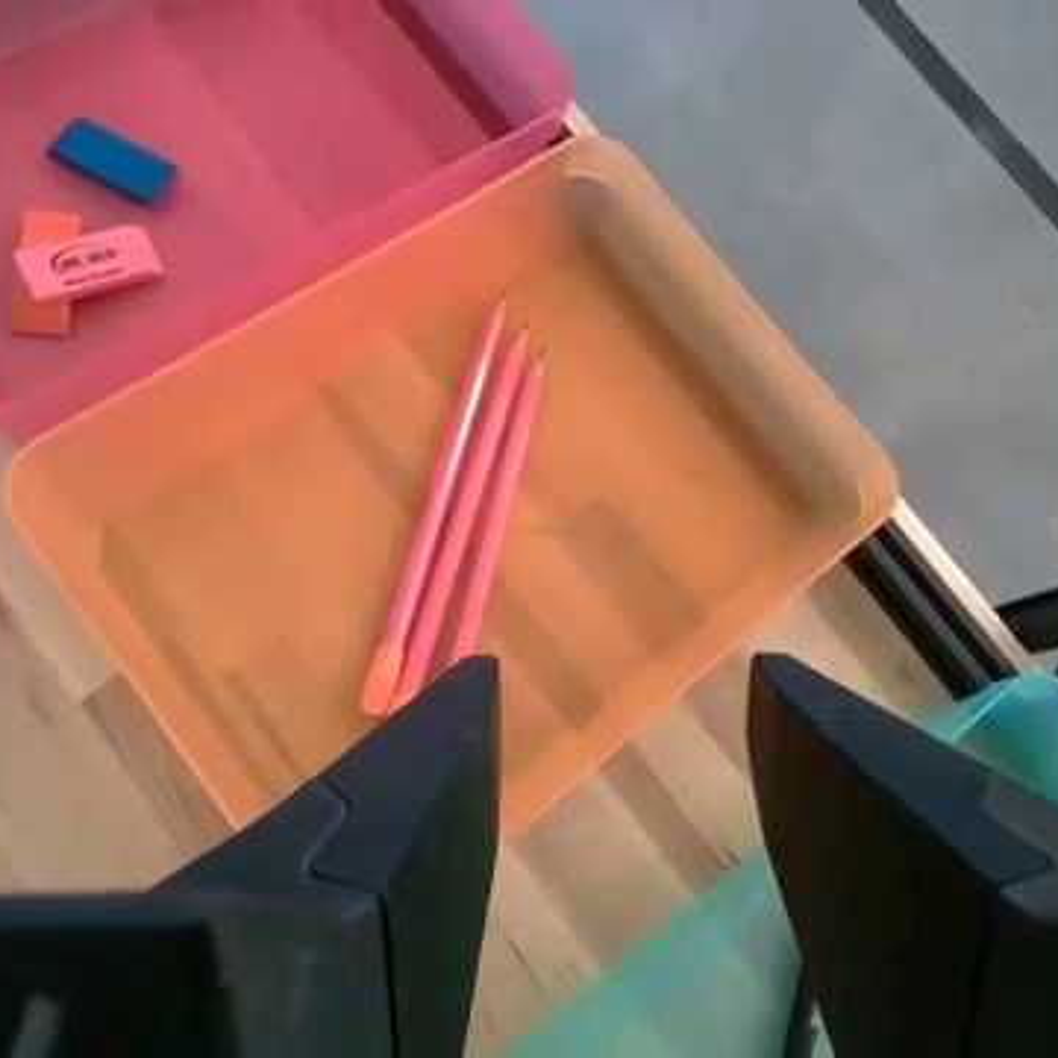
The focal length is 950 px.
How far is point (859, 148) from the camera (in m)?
1.610
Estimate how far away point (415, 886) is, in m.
0.063
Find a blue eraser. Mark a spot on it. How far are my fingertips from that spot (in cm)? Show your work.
Where the fingertips would meet: pixel (638, 694), depth ≈ 10.9 cm
Blue eraser: pixel (95, 151), depth ≈ 38.5 cm
Forward = object depth − fingertip depth = 38.5 − 10.9 = 27.6 cm
Right of the fingertips ≈ -19.5 cm
Down from the fingertips ≈ -17.4 cm
Straight-line distance = √(forward² + right² + down²) = √(27.6² + (-19.5)² + (-17.4)²) = 38.0 cm
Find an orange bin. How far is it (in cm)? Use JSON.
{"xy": [218, 501], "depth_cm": 36.5}
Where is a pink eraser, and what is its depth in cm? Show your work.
Location: (101, 263)
Edge pixels: (25, 279), (154, 251)
Apparent span = √((154 − 25)² + (279 − 251)²) = 132 px
Real span ≈ 4.9 cm
Distance from the camera = focal length × real span / apparent span = 950 × 4.9 / 132 = 35.3 cm
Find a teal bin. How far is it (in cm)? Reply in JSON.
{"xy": [689, 1000], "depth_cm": 34.9}
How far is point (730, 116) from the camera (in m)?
1.567
